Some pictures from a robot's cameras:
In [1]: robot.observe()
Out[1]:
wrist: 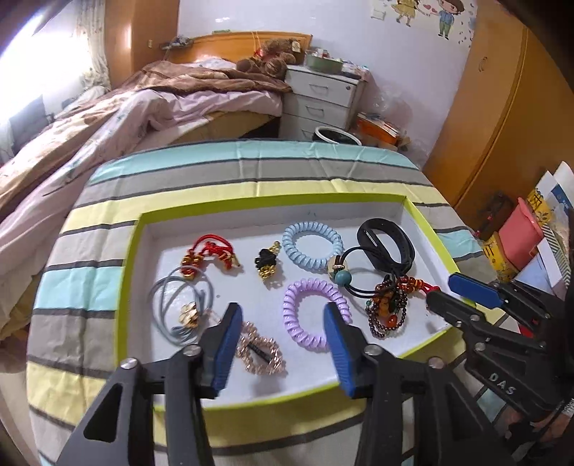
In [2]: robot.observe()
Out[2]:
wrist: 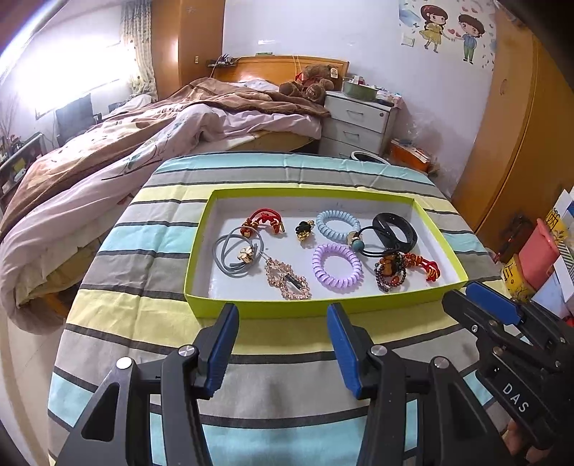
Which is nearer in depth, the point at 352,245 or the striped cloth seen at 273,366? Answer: The striped cloth seen at 273,366.
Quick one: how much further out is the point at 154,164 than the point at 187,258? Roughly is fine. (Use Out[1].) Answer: 0.09 m.
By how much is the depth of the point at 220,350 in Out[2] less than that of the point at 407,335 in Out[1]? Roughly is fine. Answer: 0.07 m.
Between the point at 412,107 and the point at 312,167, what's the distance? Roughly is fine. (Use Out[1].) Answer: 1.43 m.
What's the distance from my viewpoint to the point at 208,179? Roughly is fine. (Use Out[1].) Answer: 0.25 m.
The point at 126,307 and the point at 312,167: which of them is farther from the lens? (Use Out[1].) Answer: The point at 312,167.
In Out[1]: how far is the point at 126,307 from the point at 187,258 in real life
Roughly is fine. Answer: 0.07 m.
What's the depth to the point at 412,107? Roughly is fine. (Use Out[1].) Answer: 1.07 m.
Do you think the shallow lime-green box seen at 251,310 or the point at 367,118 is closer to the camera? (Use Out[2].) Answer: The shallow lime-green box seen at 251,310.
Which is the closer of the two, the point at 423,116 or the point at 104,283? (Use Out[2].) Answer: The point at 104,283.
